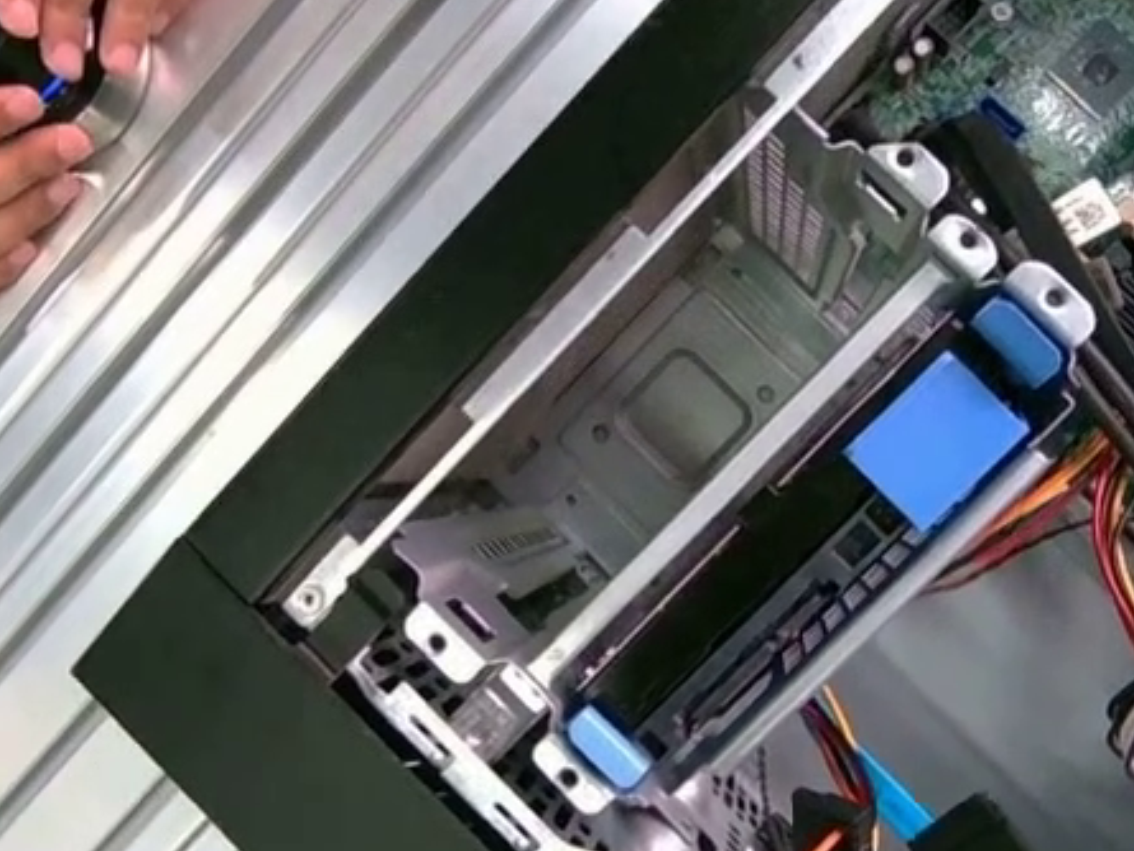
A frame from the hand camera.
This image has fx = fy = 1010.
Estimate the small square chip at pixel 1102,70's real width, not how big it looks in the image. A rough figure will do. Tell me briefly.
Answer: The physical width of the small square chip at pixel 1102,70 comes out to 2 cm.
